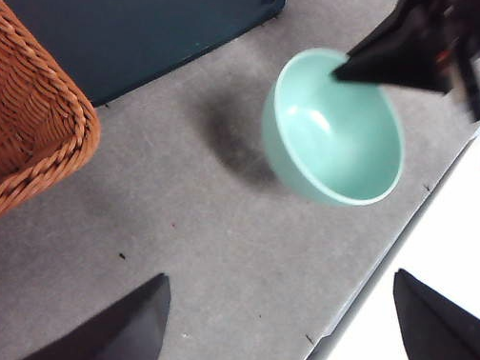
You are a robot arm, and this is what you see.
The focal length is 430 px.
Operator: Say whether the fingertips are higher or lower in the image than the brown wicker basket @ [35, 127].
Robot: Lower.
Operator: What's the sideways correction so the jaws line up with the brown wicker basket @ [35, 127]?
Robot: 16.6 cm to the left.
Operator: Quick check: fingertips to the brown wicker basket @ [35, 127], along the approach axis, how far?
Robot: About 17.9 cm.
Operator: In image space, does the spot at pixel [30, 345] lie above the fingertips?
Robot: No.
